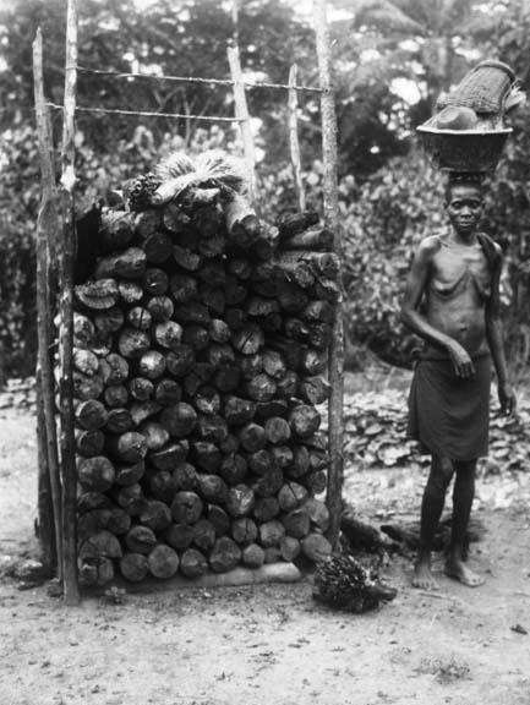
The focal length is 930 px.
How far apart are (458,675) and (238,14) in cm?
1279

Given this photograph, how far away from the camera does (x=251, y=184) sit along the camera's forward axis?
17.8ft

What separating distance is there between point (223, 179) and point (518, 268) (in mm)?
6350

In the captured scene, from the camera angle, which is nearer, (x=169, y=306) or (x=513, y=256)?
(x=169, y=306)

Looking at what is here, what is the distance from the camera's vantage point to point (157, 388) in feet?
16.0

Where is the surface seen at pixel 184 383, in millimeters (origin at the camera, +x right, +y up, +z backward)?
(-431, -166, -4990)

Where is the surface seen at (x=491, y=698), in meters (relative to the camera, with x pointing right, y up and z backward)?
(0.90, -1.37, -3.71)

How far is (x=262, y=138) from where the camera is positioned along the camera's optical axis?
13997 millimetres

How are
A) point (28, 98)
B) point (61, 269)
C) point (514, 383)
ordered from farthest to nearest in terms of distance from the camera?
point (28, 98)
point (514, 383)
point (61, 269)

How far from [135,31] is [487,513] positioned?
31.4ft

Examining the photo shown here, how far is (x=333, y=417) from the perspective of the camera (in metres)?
5.48

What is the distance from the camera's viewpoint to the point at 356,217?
11049 mm

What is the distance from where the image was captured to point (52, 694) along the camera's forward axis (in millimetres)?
3746

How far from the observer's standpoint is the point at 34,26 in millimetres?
12467

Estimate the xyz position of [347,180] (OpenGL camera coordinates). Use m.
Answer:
(0.98, 2.05, -11.11)

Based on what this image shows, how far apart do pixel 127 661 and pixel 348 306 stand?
7.36 metres

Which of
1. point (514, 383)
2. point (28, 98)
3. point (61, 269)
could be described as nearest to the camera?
point (61, 269)

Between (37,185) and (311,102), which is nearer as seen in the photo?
(37,185)

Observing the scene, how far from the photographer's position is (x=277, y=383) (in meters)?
5.19

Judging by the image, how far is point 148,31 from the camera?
13.7m

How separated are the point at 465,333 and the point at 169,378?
5.38 ft

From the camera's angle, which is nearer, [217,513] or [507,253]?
[217,513]

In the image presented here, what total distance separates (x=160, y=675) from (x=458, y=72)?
1084 cm
